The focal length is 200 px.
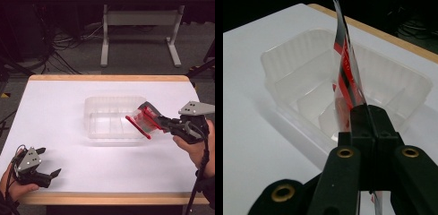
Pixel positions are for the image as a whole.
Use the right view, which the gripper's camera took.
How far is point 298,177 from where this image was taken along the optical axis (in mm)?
274

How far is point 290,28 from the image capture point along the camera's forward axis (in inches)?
21.09

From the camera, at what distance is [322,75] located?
1.253 feet

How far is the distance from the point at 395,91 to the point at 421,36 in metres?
1.717

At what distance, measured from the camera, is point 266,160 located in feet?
0.963

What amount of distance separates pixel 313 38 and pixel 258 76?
0.472ft

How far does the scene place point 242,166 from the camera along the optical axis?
0.956 ft

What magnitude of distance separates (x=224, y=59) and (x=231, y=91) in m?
0.113

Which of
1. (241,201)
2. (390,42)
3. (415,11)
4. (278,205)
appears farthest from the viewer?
(415,11)

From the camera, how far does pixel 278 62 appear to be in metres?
0.333

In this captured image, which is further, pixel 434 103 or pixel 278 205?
pixel 434 103

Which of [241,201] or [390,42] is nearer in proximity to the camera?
[241,201]

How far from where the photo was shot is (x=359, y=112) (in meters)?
0.105

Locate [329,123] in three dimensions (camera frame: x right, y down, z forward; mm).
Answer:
(-1, 24, 288)

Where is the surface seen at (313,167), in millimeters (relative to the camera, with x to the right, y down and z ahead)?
(-24, 86, 282)

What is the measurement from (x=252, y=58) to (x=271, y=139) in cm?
22.7

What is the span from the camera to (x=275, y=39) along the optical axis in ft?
1.662
